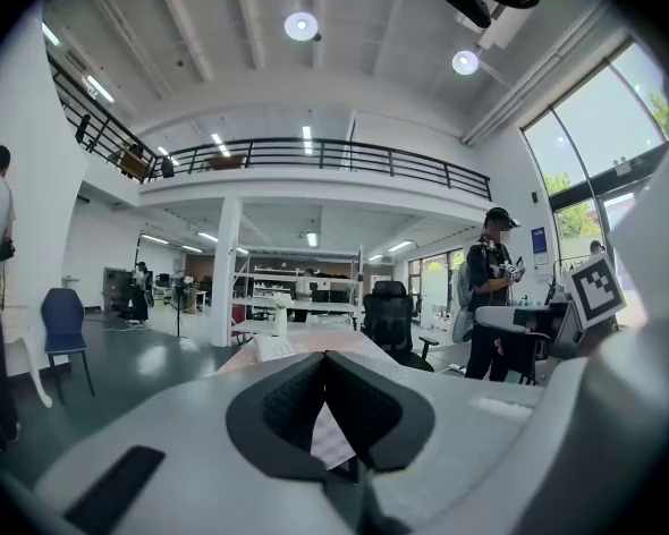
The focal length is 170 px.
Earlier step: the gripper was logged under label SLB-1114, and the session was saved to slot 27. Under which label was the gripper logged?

The gripper was logged under label SLB-1114.

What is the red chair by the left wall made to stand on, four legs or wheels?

That chair is blue, and it has legs.

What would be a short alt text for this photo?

Gripper's view of a high-ceilinged workshop with people

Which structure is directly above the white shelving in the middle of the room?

The balcony with a dark railing

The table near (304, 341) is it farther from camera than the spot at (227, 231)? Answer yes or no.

No.

